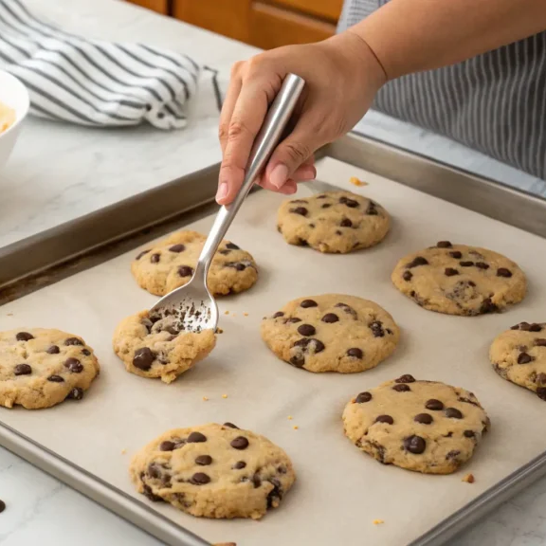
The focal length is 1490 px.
Prompt: Does the camera see the baked cookie @ (214, 471) at a greater distance than the metal spoon @ (196, 289)?
Response: no

Prompt: Which is closer to the camera if you compare the spot at pixel (536, 242) and the spot at pixel (123, 87)?
Response: The spot at pixel (536, 242), it seems.

Prompt: Taking 1400 millimetres as the threshold, is the spot at pixel (270, 170) beyond it from the camera?
Response: no

